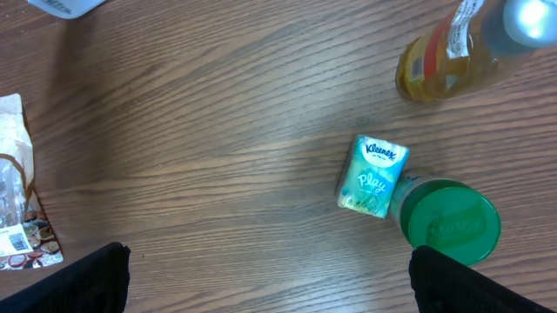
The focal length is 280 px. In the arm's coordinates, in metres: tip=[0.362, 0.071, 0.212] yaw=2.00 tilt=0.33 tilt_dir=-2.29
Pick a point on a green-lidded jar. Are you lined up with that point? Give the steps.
Green-lidded jar: at (446, 216)
Where the gripper would land: (305, 162)
Offset right in the image ≈ 0.111 m
Offset up in the image ≈ -0.027 m
Image right, in the arm's axes = (cos(yaw), sin(yaw)) = (cos(2.00), sin(2.00)) = (-0.416, 0.909)
Image up, in the arm's axes = (-sin(yaw), cos(yaw)) = (-0.909, -0.416)
Move = offset right * image right + offset up * image up = 0.111 * (-0.416, 0.909) + (-0.027) * (-0.909, -0.416) = (-0.022, 0.112) m
Target = tip + move = (0.362, 0.071) + (-0.022, 0.112) = (0.340, 0.183) m
Length of the move = sqrt((-0.022)^2 + 0.112^2) = 0.114 m
Lined up (within 0.02 m)? 0.114 >= 0.02, so no
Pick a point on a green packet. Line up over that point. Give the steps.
Green packet: at (376, 160)
Where the gripper would land: (305, 162)
Offset right in the image ≈ 0.069 m
Offset up in the image ≈ 0.008 m
Image right, in the arm's axes = (cos(yaw), sin(yaw)) = (cos(2.00), sin(2.00)) = (-0.416, 0.909)
Image up, in the arm's axes = (-sin(yaw), cos(yaw)) = (-0.909, -0.416)
Move = offset right * image right + offset up * image up = 0.069 * (-0.416, 0.909) + 0.008 * (-0.909, -0.416) = (-0.036, 0.059) m
Target = tip + move = (0.362, 0.071) + (-0.036, 0.059) = (0.326, 0.130) m
Length of the move = sqrt((-0.036)^2 + 0.059^2) = 0.069 m
Lined up before moving (within 0.02 m)? 0.069 >= 0.02, so no
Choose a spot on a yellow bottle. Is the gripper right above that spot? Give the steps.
Yellow bottle: at (482, 42)
Where the gripper would land: (305, 162)
Offset right in the image ≈ 0.099 m
Offset up in the image ≈ 0.088 m
Image right, in the arm's axes = (cos(yaw), sin(yaw)) = (cos(2.00), sin(2.00)) = (-0.416, 0.909)
Image up, in the arm's axes = (-sin(yaw), cos(yaw)) = (-0.909, -0.416)
Move = offset right * image right + offset up * image up = 0.099 * (-0.416, 0.909) + 0.088 * (-0.909, -0.416) = (-0.121, 0.053) m
Target = tip + move = (0.362, 0.071) + (-0.121, 0.053) = (0.241, 0.124) m
Length of the move = sqrt((-0.121)^2 + 0.053^2) = 0.132 m
Lined up (within 0.02 m)? 0.132 >= 0.02, so no
